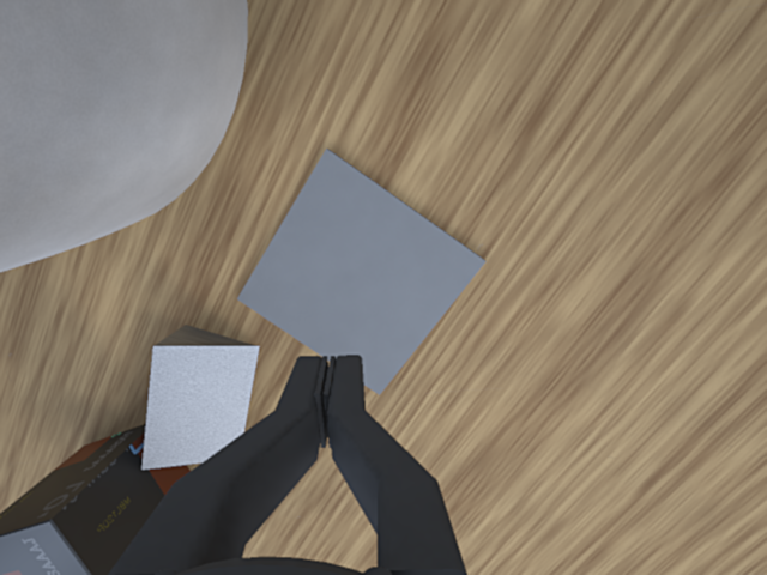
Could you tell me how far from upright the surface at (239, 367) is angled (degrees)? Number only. 57
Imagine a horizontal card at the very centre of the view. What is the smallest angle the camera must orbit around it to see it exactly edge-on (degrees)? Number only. 71
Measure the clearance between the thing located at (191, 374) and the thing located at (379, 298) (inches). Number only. 0.7
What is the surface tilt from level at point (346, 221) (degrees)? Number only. 0
